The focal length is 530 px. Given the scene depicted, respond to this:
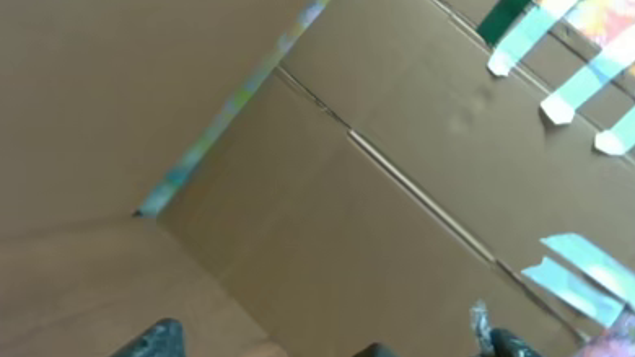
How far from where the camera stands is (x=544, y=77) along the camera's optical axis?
0.968 metres

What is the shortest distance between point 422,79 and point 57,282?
0.733 m

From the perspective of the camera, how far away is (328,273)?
109.8 cm

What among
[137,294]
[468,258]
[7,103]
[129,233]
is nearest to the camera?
[7,103]

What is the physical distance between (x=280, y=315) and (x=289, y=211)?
0.221 meters

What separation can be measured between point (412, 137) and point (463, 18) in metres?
0.251

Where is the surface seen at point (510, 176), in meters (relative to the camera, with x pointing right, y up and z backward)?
(0.366, 0.003, -0.988)

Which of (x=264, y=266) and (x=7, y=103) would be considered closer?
(x=7, y=103)

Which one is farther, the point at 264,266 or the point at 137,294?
the point at 264,266

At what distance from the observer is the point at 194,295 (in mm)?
1068

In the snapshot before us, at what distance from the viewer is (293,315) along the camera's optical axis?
112.2cm

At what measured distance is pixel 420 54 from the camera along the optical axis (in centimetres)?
103.3

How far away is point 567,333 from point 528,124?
39.3cm

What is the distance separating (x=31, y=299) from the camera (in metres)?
0.781

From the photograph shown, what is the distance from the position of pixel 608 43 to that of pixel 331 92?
0.531m

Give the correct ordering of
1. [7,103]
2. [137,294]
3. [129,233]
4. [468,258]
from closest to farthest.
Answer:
[7,103], [137,294], [468,258], [129,233]

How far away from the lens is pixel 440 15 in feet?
3.347

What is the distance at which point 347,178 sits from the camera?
1.081 m

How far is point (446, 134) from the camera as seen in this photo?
1021 mm

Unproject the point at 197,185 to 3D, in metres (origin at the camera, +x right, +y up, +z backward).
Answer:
(-0.263, -0.013, -1.182)

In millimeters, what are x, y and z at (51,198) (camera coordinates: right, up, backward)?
(-426, -31, -866)

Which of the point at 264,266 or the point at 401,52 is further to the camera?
the point at 264,266

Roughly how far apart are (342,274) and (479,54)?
51.4 centimetres
